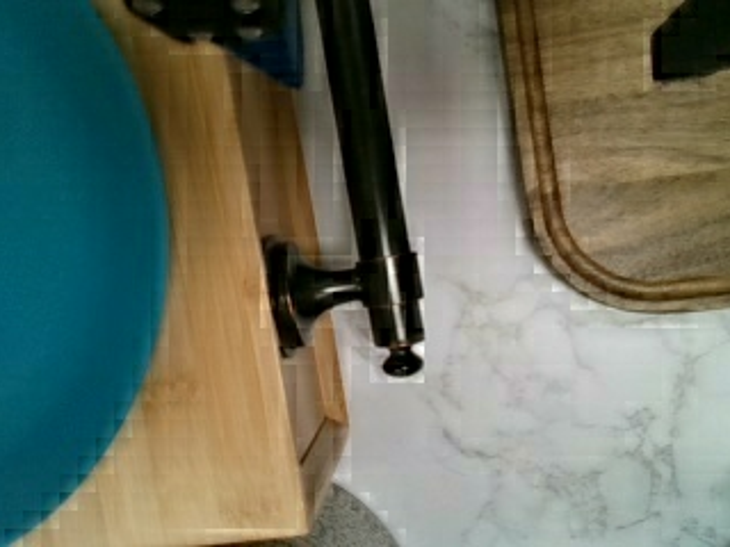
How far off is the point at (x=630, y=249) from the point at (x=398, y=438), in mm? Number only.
150
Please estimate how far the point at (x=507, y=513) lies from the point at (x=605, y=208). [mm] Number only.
164
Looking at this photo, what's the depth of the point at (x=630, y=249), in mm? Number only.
339
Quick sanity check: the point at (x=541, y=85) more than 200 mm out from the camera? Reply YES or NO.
YES
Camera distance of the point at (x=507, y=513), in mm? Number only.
371
